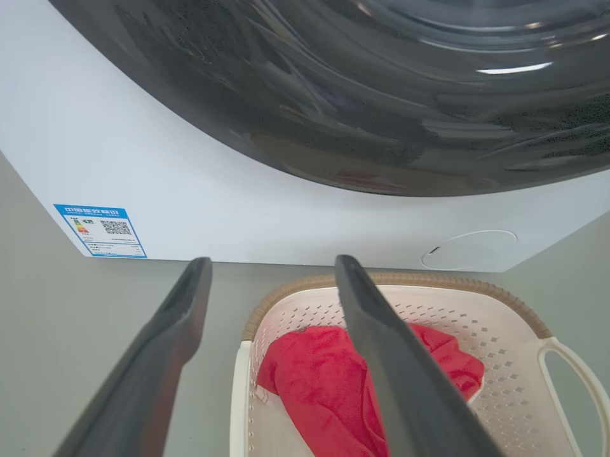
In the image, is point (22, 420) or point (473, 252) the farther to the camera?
point (473, 252)

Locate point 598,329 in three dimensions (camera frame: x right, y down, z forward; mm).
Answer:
(427, 147, 471)

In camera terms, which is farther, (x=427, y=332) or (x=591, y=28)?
(x=427, y=332)

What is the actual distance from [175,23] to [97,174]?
0.170 meters

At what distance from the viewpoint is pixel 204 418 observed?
12.53 inches

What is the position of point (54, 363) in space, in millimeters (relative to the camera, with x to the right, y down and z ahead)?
(-277, 150, 314)

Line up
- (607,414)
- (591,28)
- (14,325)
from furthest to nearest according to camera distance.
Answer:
(14,325)
(607,414)
(591,28)

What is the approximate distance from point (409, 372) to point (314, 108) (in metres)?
0.159

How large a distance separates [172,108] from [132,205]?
0.150 m

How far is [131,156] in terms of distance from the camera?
0.778 feet

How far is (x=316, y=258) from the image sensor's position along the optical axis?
399 millimetres

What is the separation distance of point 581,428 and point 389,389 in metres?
0.473

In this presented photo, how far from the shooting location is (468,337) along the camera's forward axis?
0.346 metres

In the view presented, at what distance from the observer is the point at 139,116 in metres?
0.206

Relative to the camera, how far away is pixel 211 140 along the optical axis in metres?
0.228

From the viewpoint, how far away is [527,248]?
1.376 feet

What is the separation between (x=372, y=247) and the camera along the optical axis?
0.386m

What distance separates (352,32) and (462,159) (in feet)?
0.350

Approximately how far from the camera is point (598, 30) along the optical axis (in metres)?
0.166

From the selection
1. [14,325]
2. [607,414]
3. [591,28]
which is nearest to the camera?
[591,28]

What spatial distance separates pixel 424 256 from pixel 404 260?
0.084 ft

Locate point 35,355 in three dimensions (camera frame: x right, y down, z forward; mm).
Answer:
(-300, 143, 313)

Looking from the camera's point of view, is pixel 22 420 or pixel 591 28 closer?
pixel 591 28
